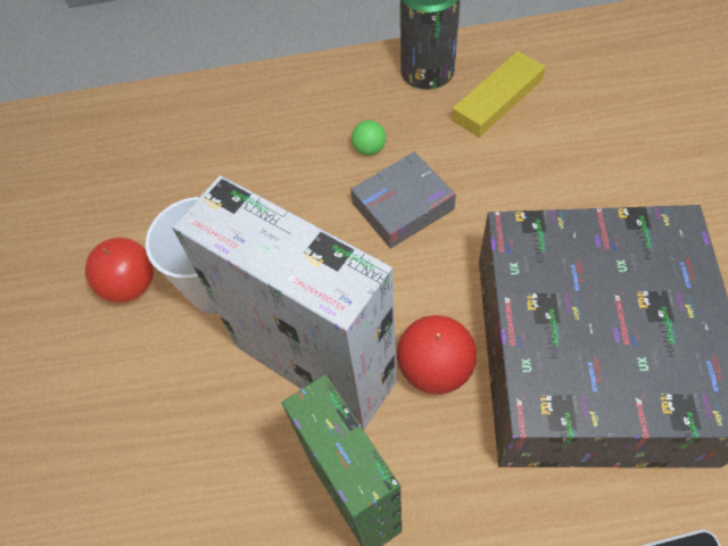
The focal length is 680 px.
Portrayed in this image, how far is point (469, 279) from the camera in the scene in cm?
69.8

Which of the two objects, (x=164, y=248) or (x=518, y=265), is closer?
(x=518, y=265)

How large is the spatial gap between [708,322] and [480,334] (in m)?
0.195

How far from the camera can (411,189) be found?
0.722 m

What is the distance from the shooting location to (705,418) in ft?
1.721

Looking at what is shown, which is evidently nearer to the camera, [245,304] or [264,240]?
[264,240]

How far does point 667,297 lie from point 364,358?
0.861ft

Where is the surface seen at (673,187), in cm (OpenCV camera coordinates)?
(32.8, -9.1, 74.0)

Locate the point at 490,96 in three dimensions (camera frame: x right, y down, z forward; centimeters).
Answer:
(14.5, -20.3, 78.9)

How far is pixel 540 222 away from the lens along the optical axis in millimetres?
618

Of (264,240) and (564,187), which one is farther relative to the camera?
(564,187)

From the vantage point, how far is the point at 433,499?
1.944ft

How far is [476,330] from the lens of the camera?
0.670m

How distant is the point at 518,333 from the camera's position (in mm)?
566

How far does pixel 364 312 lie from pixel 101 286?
334mm

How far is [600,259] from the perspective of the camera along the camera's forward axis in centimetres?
59.6

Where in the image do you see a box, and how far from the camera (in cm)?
[613, 341], 55.8 cm

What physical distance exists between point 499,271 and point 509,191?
18.0 cm

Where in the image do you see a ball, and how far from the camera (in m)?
(369, 138), 0.752 m
